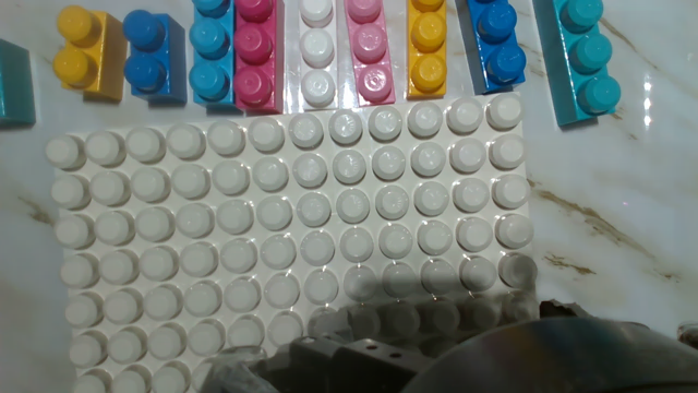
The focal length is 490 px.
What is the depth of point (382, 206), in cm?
39.4
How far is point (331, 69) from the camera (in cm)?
40.5
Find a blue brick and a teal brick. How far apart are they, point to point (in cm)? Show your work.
Blue brick: at (578, 50), depth ≈ 37.2 cm
Teal brick: at (17, 115), depth ≈ 40.1 cm
Offset in the image plane ≈ 44.3 cm
Depth offset = 40.1 - 37.2 = 2.9 cm
Straight-line distance = √(offset in the image plane² + depth offset²) = √(44.3² + 2.9²) = 44.4 cm
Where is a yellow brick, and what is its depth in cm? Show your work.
Pixel: (428, 31)
Opposite edges: (408, 49), (445, 49)
Size in the image = 445 - 408 = 37 px
Real size ≈ 3.0 cm
Distance from the camera = focal length × real size / size in the image = 490 × 3.0 / 37 = 39.7 cm
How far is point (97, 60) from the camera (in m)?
0.388
